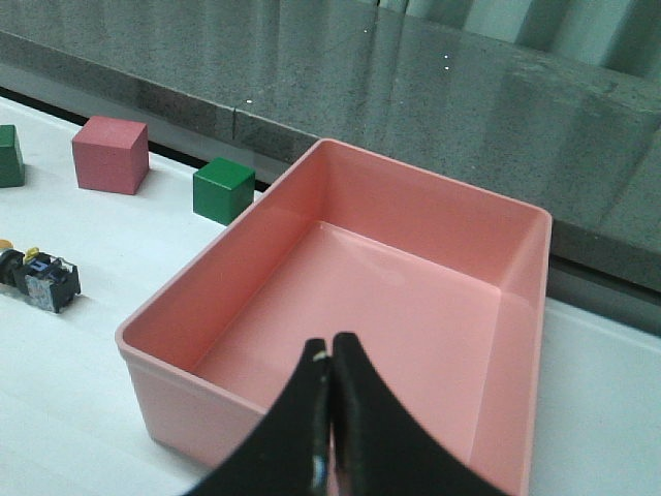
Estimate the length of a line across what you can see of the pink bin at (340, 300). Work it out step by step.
Actual span ≈ 26.3 cm
Edge pixels: (157, 293), (542, 328)
Span in the image = √((542 − 157)² + (328 − 293)²) = 387 px
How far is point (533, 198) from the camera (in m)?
0.519
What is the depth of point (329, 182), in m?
0.552
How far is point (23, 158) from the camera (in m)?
0.594
